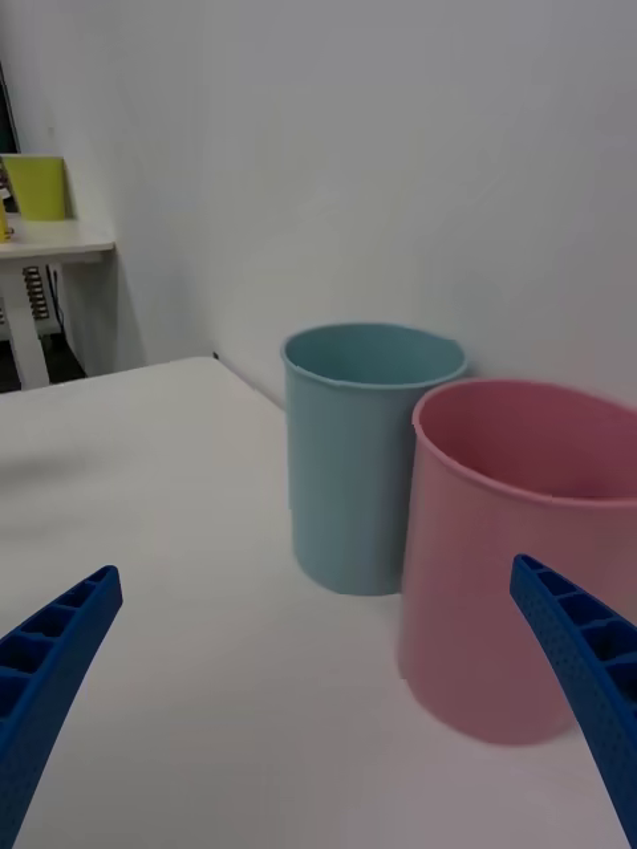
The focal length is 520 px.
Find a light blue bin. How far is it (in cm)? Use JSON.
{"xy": [351, 464], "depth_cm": 42.5}
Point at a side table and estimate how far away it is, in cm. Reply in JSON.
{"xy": [55, 240], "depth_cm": 157.6}
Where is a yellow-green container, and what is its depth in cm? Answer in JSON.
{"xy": [35, 187], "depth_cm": 189.6}
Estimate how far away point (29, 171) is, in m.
1.870
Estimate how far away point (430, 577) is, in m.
0.349
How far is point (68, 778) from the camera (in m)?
0.348
